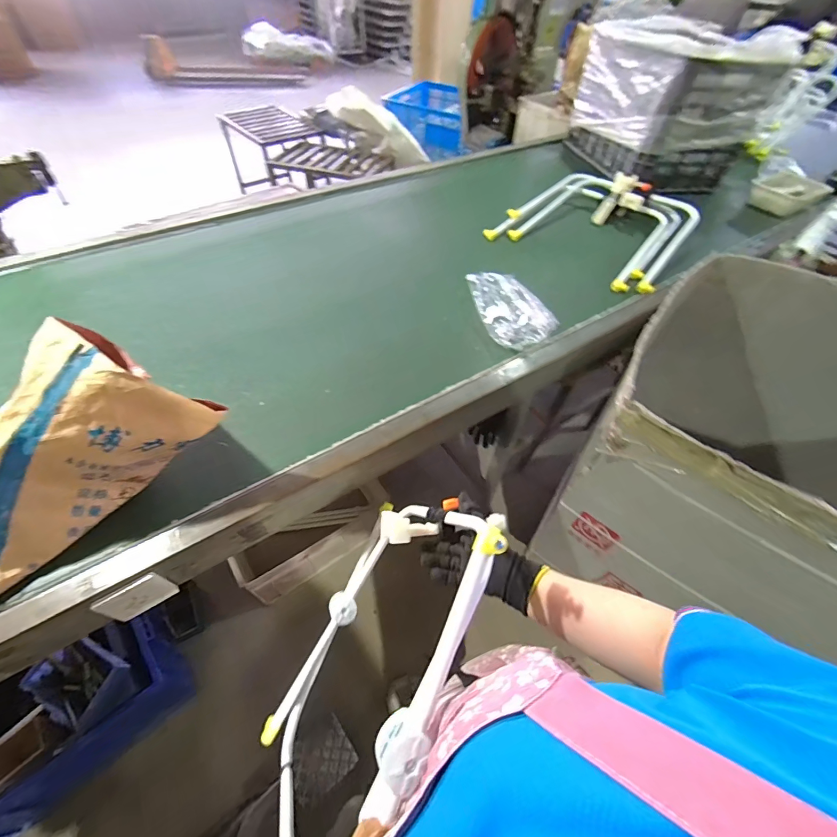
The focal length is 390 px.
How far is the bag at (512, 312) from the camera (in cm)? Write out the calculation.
Endpoints: (470, 273), (538, 344)
Physical size ~ 25.5 cm
Apparent size = sqrt((538 - 470)**2 + (344 - 273)**2) = 98 px
Distance from the camera = focal length * physical size / apparent size = 390 * 25.5 / 98 = 101.5 cm
